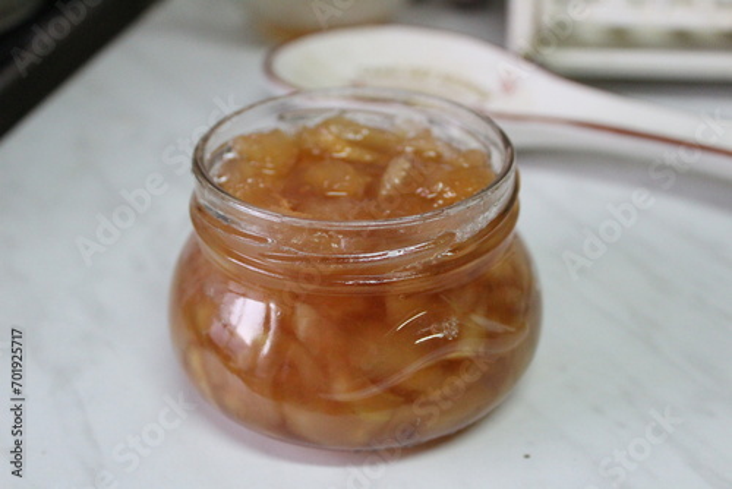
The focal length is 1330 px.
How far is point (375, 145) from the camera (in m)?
0.291
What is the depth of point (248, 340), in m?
0.260
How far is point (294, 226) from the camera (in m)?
0.253
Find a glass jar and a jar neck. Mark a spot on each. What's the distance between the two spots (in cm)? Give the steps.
Glass jar: at (357, 293), depth ≈ 25.5 cm
Jar neck: at (356, 239), depth ≈ 25.2 cm
Gap across the image ≈ 1.0 cm
Depth gap = 25.5 - 25.2 = 0.3 cm
Total distance = √(gap across the image² + depth gap²) = √(1.0² + 0.3²) = 1.0 cm
